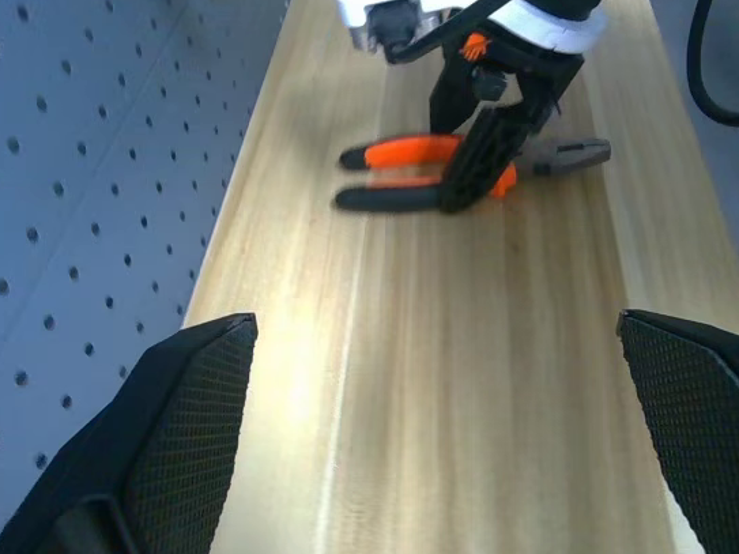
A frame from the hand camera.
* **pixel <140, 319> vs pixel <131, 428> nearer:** pixel <131, 428>
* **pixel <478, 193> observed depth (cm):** 29
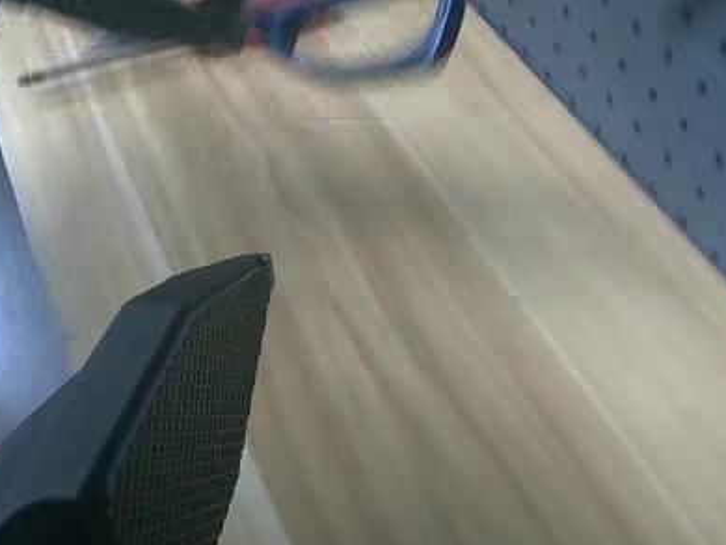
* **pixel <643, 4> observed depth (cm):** 32
